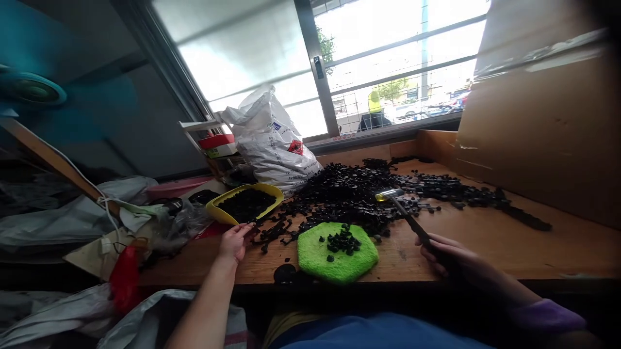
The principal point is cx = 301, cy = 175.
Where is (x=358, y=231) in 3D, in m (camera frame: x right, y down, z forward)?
(0.152, 0.198, 0.404)

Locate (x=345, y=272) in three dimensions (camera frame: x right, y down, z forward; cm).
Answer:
(8.8, 25.5, 30.1)

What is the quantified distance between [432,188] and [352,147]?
21.03 inches

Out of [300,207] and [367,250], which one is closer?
[367,250]

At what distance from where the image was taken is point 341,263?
0.323m

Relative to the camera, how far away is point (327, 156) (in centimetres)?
96.9

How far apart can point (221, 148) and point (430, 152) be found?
110.4cm

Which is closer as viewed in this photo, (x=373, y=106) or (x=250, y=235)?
(x=250, y=235)

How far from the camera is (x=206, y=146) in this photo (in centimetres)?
79.3

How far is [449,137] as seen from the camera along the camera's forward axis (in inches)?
26.25

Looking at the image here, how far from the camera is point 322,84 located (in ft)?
2.565

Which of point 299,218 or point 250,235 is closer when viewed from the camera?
point 250,235

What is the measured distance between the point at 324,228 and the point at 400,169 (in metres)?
0.608

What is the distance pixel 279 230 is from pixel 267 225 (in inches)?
2.20

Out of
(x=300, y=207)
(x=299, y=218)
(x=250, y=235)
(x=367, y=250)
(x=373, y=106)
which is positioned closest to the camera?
(x=367, y=250)

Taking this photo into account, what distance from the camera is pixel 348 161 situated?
37.89 inches

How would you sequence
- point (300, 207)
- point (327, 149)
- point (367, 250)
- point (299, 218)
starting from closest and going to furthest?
point (367, 250)
point (299, 218)
point (300, 207)
point (327, 149)

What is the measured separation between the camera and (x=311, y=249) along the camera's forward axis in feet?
1.248

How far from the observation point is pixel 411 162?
0.863 metres

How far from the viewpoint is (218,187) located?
0.875m

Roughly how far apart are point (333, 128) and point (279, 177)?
51.4 centimetres

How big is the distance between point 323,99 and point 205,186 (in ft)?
2.921

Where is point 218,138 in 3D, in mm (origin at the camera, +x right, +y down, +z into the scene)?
(-423, -250, 780)
